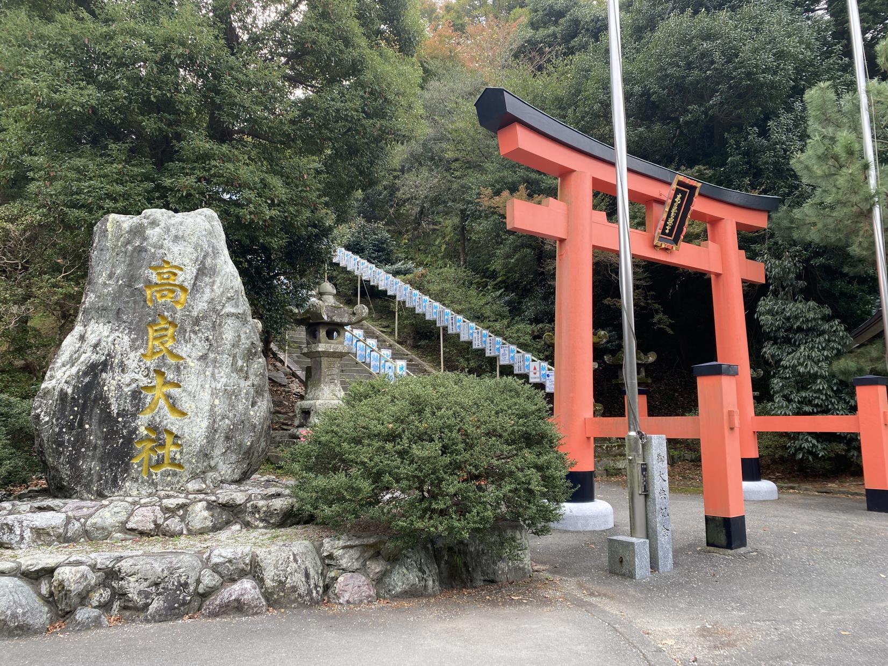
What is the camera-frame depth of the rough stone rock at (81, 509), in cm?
450.8
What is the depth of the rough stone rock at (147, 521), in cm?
456.2
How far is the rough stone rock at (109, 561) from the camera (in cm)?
377.1
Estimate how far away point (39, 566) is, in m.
3.69
